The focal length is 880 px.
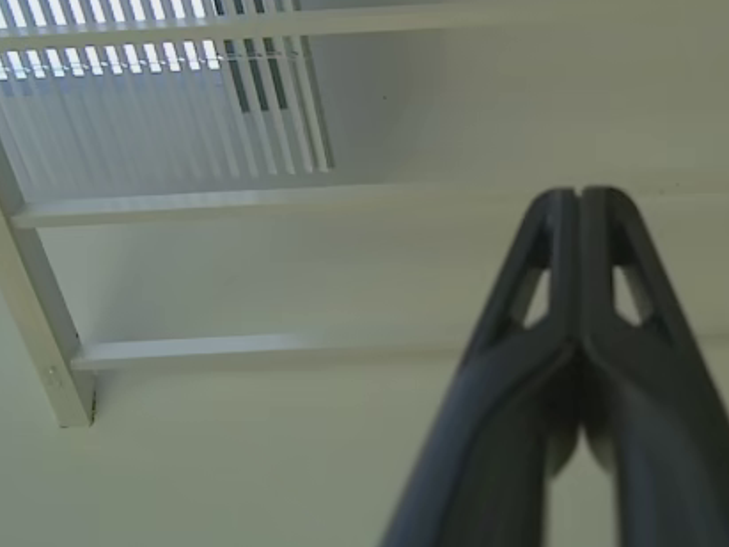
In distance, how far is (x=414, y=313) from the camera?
108.6 centimetres

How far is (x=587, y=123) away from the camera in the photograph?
41.11 inches

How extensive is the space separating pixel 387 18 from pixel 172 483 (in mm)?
618

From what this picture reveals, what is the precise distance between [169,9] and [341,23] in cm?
19.9

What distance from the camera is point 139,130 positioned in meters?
1.064

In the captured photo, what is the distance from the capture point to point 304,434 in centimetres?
109.0

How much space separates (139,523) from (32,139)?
0.458m

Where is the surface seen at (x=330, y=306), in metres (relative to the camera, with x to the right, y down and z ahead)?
(-0.036, 0.039, 1.111)

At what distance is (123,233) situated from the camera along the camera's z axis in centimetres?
115.9

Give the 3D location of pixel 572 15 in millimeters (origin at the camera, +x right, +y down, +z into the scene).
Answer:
(188, -236, 760)

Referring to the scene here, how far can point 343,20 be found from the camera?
2.645ft

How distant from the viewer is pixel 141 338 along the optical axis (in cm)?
116.9

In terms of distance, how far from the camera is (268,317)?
1129mm

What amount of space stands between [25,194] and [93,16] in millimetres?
230

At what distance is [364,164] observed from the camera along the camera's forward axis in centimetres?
110.1

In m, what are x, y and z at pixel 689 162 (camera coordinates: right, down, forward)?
(0.395, -0.131, 1.008)
